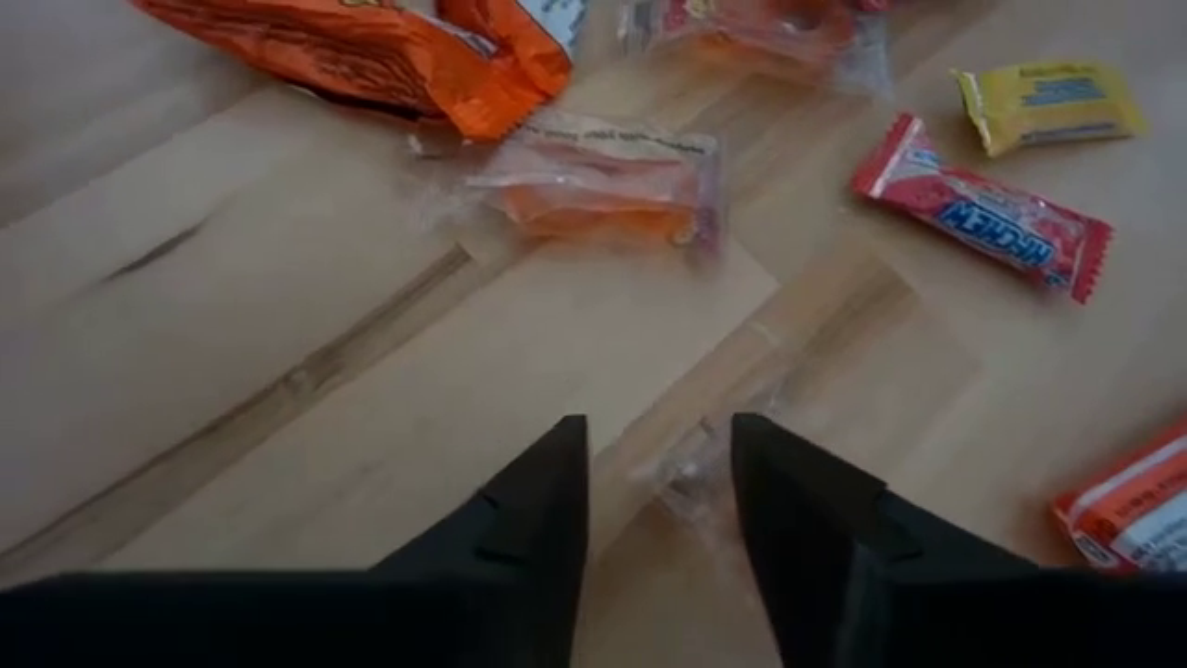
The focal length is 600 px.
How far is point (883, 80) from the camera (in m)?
0.155
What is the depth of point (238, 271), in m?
0.123
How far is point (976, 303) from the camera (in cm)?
14.5
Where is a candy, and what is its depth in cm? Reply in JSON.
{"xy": [1021, 229], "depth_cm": 14.1}
